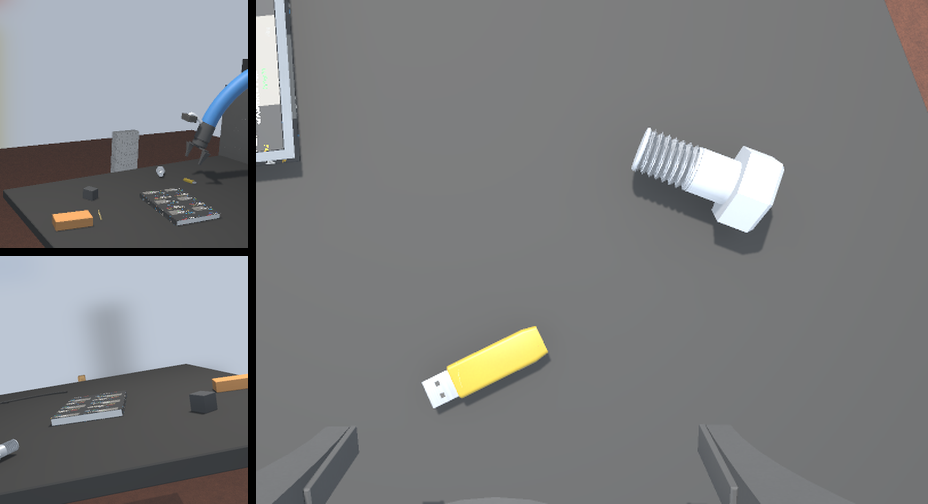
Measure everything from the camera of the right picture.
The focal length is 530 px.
What depth would a depth sensor at the camera report for the surface at (730, 197)? Tell me briefly.
22.3 cm or so.

What depth would a depth sensor at the camera report for the plug seen at (485, 366)? Tell me briefly.
21.5 cm or so.

What depth would a depth sensor at the camera report for the bolt seen at (714, 177)? Tell me briefly.
22.2 cm or so.

What depth would a depth sensor at the camera report for the surface at (437, 164)? Tell me briefly.
23.5 cm or so.

